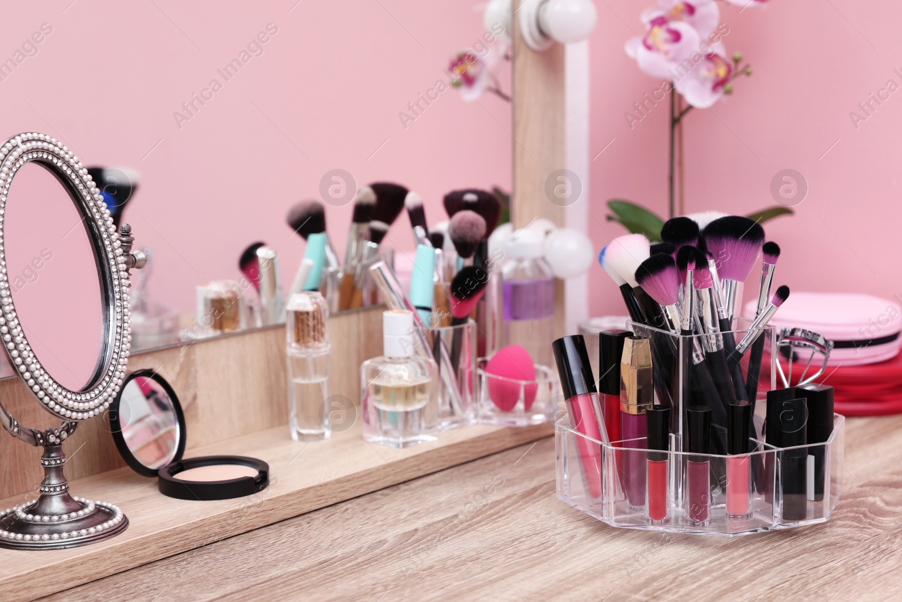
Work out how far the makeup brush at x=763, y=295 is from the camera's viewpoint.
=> Around 0.887 m
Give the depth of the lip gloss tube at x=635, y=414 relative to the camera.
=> Around 0.863 m
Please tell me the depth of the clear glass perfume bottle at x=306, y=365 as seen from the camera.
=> Around 1.006 m
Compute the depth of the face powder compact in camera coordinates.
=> Around 0.924 m
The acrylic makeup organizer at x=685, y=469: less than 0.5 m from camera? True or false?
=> False
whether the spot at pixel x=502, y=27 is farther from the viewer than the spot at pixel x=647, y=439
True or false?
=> True
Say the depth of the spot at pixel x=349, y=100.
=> Around 1.073 m
